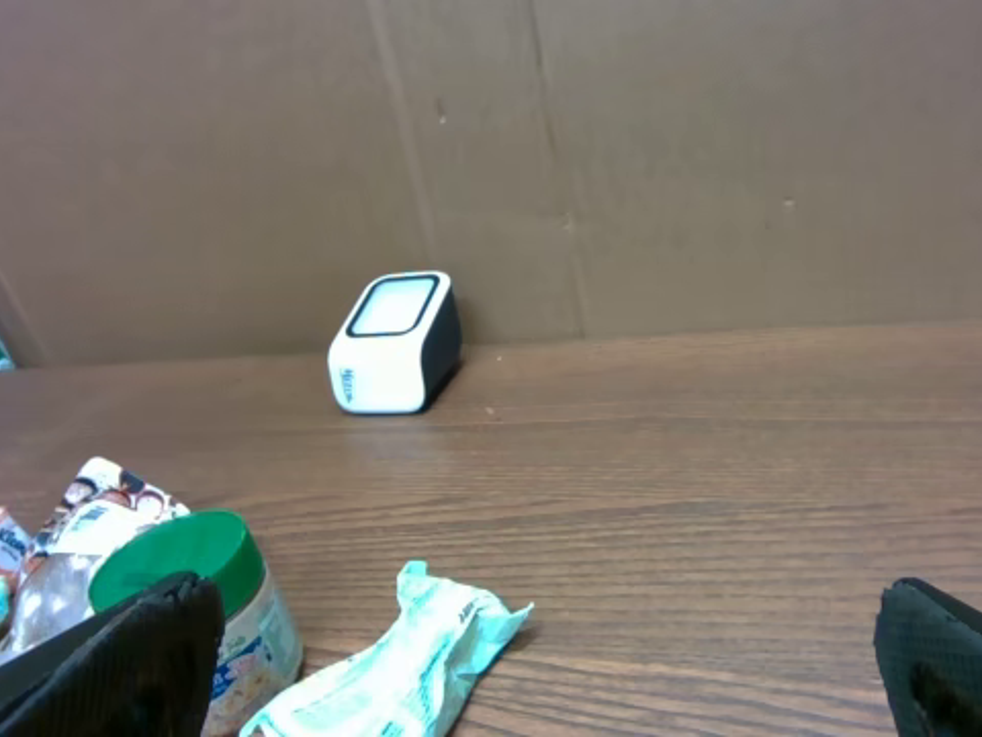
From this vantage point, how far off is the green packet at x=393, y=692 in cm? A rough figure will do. approximately 28 cm
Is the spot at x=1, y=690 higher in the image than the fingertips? no
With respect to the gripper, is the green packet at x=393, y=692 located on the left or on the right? left
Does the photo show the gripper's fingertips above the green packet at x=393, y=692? yes
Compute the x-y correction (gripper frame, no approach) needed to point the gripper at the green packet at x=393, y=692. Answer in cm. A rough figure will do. left 7 cm and down 17 cm
